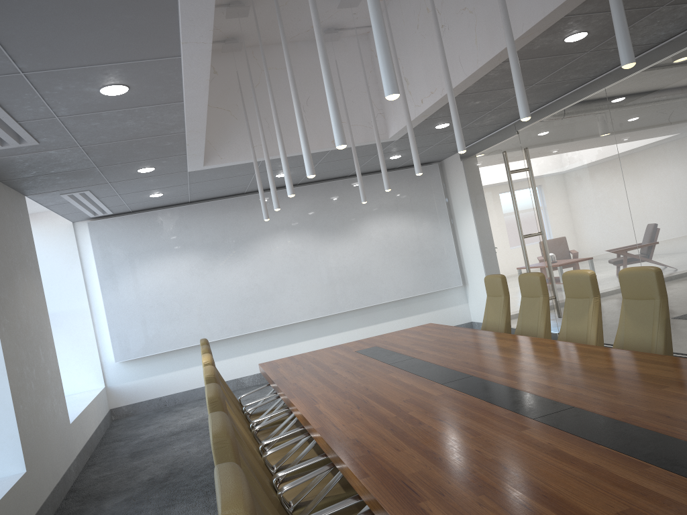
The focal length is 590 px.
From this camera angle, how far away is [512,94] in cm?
726

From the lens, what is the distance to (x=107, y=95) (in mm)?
4495

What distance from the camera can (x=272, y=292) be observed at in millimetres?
10888

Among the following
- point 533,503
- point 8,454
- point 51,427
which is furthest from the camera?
point 51,427

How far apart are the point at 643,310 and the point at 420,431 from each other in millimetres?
2489

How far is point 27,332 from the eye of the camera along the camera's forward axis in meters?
6.37

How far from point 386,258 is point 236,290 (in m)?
2.90

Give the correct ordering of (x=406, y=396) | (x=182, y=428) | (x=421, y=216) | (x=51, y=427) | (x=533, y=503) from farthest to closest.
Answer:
1. (x=421, y=216)
2. (x=182, y=428)
3. (x=51, y=427)
4. (x=406, y=396)
5. (x=533, y=503)

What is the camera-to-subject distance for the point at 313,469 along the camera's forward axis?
4.41m

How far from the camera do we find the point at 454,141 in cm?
985

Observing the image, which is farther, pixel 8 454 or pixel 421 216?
pixel 421 216

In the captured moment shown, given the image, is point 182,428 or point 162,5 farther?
point 182,428

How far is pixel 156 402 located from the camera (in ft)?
34.4

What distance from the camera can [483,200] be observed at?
10.6 m

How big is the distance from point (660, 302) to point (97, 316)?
349 inches

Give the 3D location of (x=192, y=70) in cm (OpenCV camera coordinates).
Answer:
(-109, -135, 430)

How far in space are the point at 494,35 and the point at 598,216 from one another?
134 inches

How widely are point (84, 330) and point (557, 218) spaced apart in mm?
7932

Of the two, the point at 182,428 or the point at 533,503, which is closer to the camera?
the point at 533,503

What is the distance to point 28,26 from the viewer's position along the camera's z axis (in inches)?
126

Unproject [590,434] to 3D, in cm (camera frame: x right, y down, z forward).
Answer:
(116, 83, 280)

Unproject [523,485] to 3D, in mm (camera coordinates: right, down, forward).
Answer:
(725, 920, 2395)

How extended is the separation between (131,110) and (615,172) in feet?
18.4
